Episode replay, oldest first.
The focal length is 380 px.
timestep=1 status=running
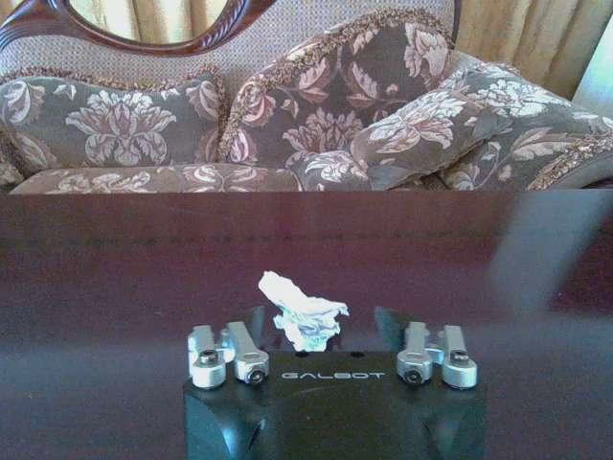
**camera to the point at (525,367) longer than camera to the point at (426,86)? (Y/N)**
N

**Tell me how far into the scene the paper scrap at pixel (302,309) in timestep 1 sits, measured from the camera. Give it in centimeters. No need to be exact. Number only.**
22

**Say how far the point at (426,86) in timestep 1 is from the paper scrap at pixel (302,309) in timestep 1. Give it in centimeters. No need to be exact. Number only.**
116

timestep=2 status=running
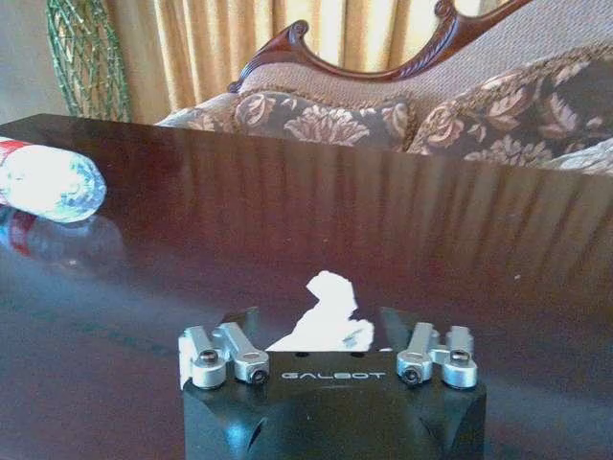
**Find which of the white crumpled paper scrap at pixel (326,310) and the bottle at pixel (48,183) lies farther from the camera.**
bottle

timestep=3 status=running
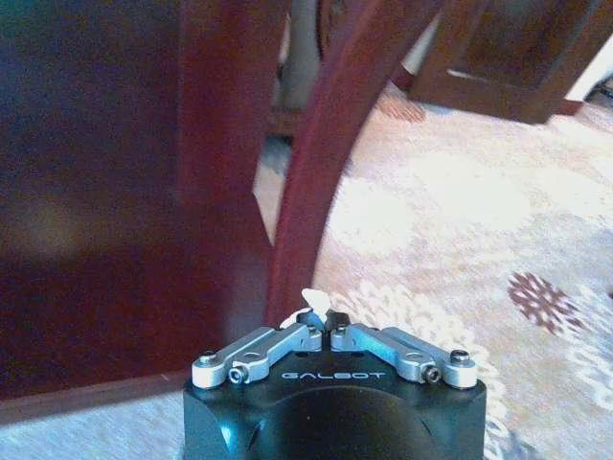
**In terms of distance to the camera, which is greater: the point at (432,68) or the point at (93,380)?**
point at (432,68)

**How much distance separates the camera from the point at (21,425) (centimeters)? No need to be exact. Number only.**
49

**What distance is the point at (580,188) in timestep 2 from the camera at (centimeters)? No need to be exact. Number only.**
39

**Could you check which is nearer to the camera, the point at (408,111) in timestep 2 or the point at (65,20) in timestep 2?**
point at (408,111) in timestep 2

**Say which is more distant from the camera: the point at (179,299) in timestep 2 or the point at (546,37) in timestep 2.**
point at (546,37) in timestep 2

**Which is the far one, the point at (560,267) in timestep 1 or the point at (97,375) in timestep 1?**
point at (560,267) in timestep 1

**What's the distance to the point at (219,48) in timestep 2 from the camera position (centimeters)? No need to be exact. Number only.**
225

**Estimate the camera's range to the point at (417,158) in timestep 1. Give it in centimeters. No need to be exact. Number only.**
95

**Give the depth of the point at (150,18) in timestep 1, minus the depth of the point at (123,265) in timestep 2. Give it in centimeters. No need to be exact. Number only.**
146

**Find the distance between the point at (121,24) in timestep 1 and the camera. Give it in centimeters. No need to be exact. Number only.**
169

